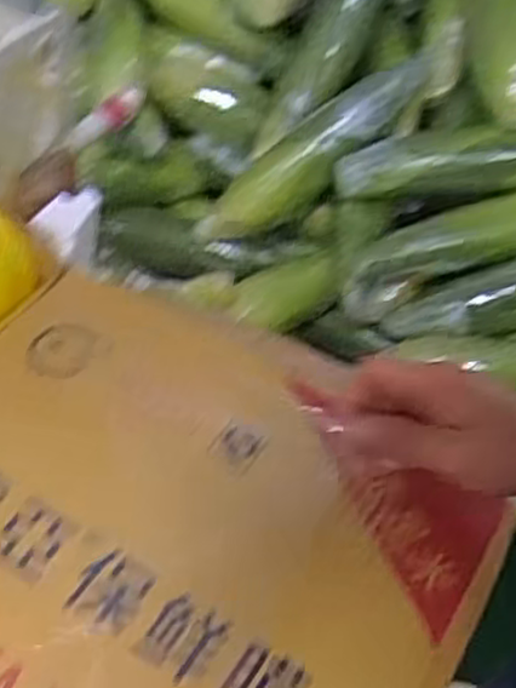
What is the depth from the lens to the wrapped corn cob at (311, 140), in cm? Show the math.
Opposite edges: (220, 239), (428, 46)
True span across the view: about 28.9 cm
Span in pixels = sqrt((428 - 220)^2 + (239 - 46)^2) = 284 px
Focal length: about 900 px
Distance = focal length * true span / span in pixels = 900 * 28.9 / 284 = 91.6 cm
